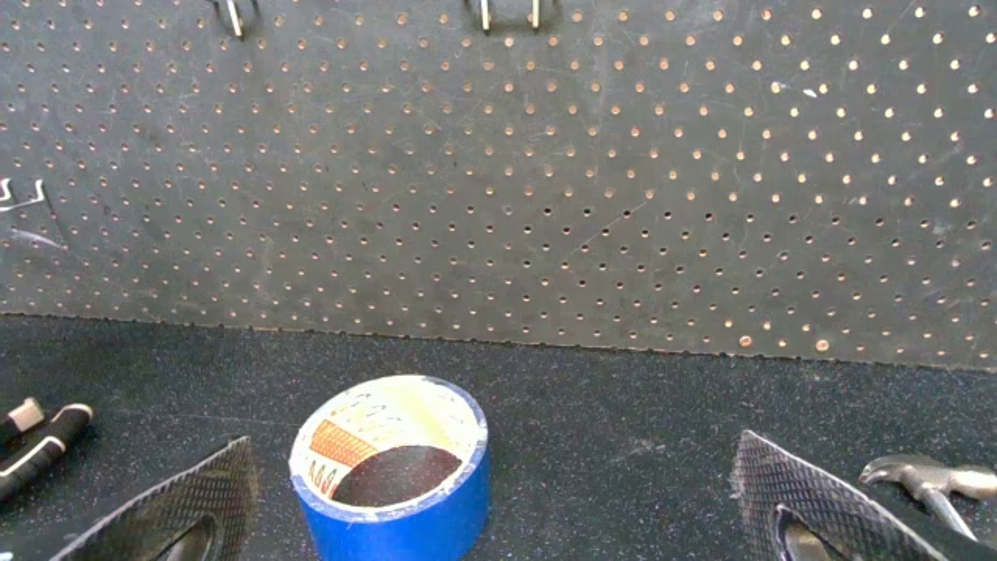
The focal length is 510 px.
On which side, left or right, of the fingers is the hammer seen at 927,477?
Right.
Distance, please: fingertips to the pegboard seen at 625,186.
25.2 cm.
What distance is the hammer seen at 927,477 from the camera at?
26.0 cm.
